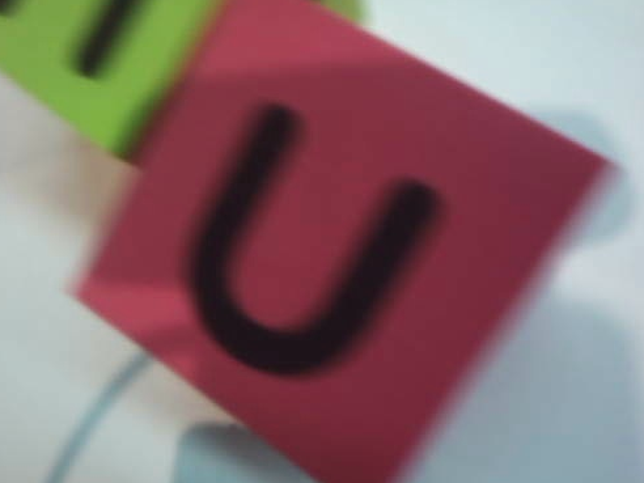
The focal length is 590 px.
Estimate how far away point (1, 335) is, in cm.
15.3
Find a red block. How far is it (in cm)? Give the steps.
Location: (339, 216)
Edge pixels: (209, 396), (428, 65)
Size in pixels = √((428 − 209)² + (396 − 65)²) = 397 px
True size ≈ 4.9 cm
Distance = focal length × true size ÷ size in pixels = 590 × 4.9 ÷ 397 = 7.3 cm
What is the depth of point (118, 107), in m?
0.088
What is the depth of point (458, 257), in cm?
7.0
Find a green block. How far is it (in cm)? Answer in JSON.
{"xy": [98, 53], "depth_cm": 8.9}
